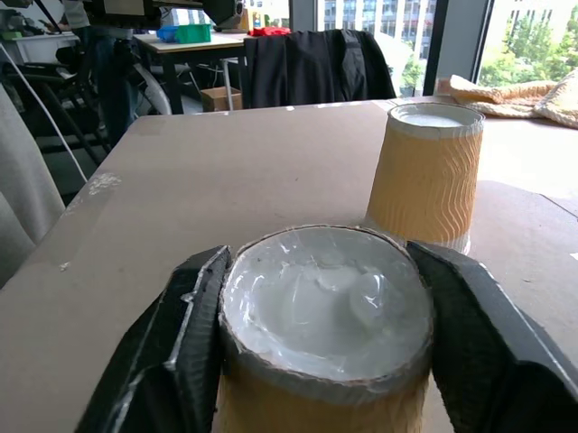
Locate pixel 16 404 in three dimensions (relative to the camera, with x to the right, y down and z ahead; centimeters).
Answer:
(-11.6, 8.2, 15.3)

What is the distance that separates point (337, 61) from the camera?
116.5 cm

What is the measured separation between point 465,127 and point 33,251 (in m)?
0.295

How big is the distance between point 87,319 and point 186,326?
0.165 metres

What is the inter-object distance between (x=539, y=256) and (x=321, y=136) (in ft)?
0.924

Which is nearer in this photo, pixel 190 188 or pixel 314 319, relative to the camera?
pixel 314 319

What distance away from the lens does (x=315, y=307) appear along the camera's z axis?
0.277 feet

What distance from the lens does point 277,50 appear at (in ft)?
3.632

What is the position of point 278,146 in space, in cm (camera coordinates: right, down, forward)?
(-0.7, -8.4, 42.6)

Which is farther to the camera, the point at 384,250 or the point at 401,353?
the point at 384,250

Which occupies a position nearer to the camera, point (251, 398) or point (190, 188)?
point (251, 398)

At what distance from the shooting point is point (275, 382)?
0.227 feet

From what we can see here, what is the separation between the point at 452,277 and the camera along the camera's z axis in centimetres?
7.5

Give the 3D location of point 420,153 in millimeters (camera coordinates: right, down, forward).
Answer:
(73, -34, 192)

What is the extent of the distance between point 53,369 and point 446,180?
219mm

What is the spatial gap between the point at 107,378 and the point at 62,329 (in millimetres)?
163

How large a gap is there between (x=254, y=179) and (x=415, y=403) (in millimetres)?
287

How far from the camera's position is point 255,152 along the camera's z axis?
41.4 cm

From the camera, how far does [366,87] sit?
1212 millimetres

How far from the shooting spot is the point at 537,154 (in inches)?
14.83

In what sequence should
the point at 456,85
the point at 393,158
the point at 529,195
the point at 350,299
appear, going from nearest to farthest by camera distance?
the point at 350,299 → the point at 393,158 → the point at 529,195 → the point at 456,85

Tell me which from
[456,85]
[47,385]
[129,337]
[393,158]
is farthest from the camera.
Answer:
[456,85]

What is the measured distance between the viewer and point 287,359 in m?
0.071
